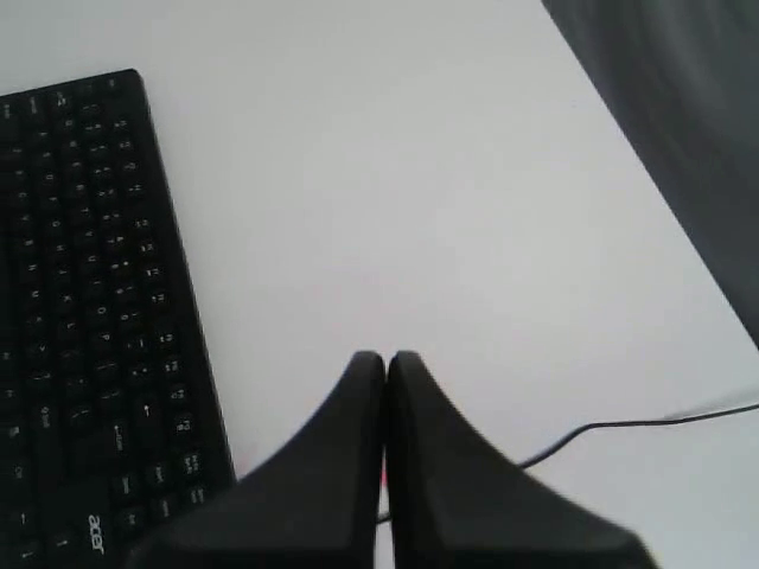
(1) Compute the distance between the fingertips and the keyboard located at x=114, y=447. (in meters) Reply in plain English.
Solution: Looks like 0.289 meters.
